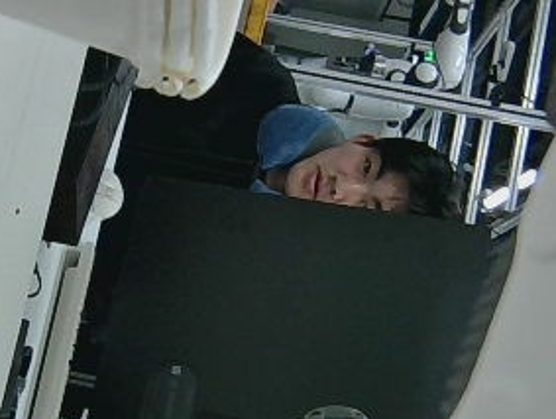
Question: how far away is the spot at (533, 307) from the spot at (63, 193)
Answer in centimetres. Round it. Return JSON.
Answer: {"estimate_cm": 63}

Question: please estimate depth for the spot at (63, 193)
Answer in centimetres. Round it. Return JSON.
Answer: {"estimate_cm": 69}

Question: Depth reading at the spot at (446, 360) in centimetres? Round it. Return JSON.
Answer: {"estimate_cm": 80}

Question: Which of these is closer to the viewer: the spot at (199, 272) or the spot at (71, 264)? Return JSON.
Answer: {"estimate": "spot at (199, 272)"}

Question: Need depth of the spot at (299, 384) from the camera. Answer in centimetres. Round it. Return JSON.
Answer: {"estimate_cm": 79}

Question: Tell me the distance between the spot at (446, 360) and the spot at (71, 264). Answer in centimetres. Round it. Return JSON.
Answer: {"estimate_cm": 49}

